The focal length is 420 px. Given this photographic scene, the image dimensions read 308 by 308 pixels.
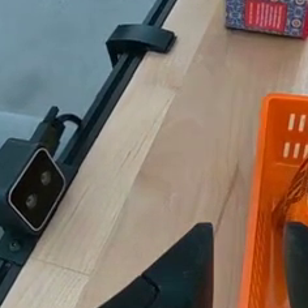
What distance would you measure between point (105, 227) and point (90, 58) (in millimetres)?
1520

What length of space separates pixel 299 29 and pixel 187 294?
1.173 ft

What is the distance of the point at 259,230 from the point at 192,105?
0.507ft

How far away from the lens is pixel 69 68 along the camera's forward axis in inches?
67.47

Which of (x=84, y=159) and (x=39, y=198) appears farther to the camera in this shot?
(x=84, y=159)

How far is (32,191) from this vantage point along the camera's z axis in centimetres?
27.3

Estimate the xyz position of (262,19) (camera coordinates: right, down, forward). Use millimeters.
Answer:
(99, -122, 373)

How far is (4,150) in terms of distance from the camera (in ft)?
0.898

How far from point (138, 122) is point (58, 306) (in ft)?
0.498

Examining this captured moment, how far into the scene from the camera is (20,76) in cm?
171.6

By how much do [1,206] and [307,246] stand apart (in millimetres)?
213

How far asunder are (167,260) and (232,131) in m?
0.257

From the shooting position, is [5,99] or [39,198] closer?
[39,198]

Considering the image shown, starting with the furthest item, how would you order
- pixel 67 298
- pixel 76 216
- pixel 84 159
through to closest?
1. pixel 84 159
2. pixel 76 216
3. pixel 67 298

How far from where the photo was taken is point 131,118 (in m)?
0.349

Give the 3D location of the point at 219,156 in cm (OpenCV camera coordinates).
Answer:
(5.1, 0.2, 31.5)

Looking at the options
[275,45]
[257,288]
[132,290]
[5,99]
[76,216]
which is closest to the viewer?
[132,290]

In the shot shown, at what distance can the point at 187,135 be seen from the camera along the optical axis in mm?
331

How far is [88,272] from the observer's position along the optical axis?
27.3cm

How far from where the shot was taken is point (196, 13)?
16.63 inches

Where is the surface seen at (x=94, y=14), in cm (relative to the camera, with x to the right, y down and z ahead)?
(-25.4, -61.3, 192.0)

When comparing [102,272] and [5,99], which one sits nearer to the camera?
[102,272]

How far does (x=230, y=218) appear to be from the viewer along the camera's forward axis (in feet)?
0.925
